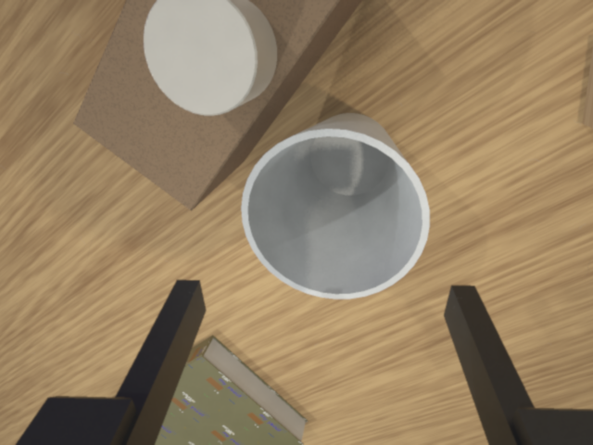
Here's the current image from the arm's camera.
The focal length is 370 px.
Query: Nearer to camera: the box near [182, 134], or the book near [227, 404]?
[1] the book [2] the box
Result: 2
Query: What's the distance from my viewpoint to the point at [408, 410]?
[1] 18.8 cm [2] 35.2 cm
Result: 2
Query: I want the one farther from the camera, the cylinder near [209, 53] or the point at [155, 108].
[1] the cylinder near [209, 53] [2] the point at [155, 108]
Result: 2
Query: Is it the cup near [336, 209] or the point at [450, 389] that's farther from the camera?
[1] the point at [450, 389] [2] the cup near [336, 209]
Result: 1
